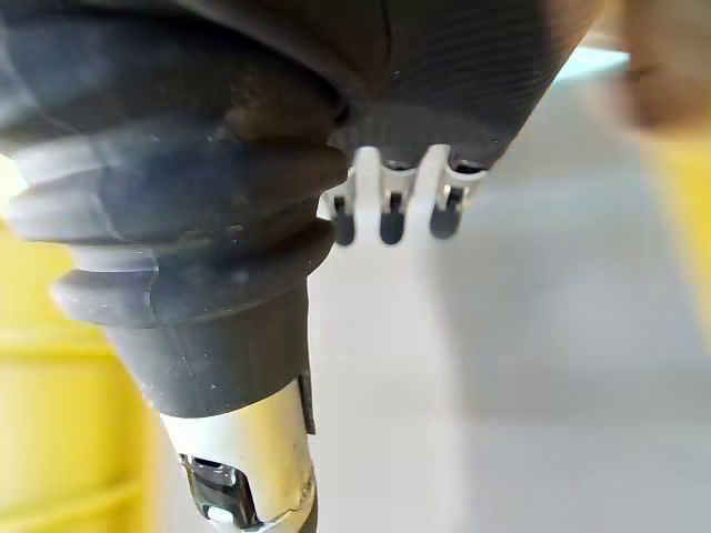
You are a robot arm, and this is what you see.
Operator: what depth is the point at column 206, row 261 at
(Unit: centimetres) Answer in JSON.
Robot: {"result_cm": 6.0}
Operator: Is the distance from the camera to the point at column 272, row 28 greater than the distance to the point at column 243, row 331? Answer in JSON.
Robot: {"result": false}
Operator: what depth is the point at column 419, row 77 at
(Unit: centimetres) Answer in JSON.
Robot: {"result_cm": 6.2}
